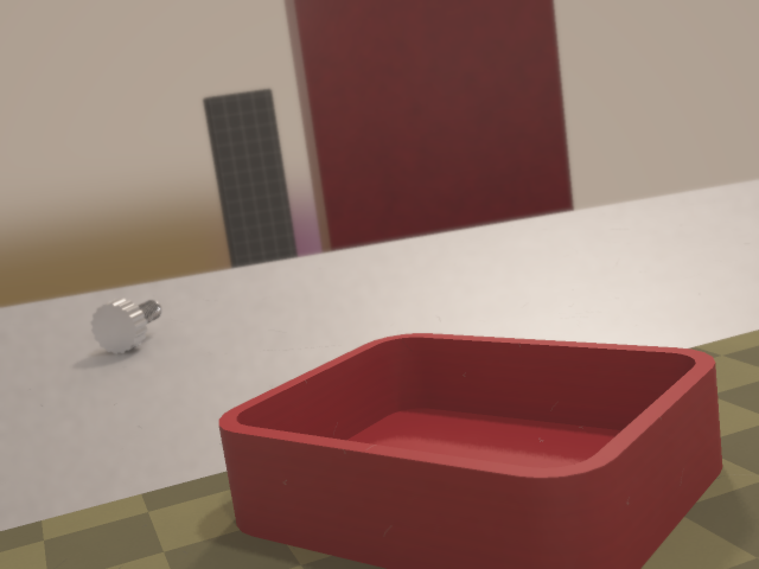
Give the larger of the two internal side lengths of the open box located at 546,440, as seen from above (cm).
10 centimetres

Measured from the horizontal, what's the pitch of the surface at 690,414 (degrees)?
90 degrees

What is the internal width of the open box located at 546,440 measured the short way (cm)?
8 centimetres

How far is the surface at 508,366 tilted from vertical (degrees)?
0 degrees

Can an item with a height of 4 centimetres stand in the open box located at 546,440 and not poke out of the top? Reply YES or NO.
NO

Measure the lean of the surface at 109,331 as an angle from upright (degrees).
0 degrees

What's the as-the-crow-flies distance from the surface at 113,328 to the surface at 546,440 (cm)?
25 centimetres

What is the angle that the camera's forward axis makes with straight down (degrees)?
78 degrees

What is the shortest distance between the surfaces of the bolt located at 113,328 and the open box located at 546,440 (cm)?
18 centimetres

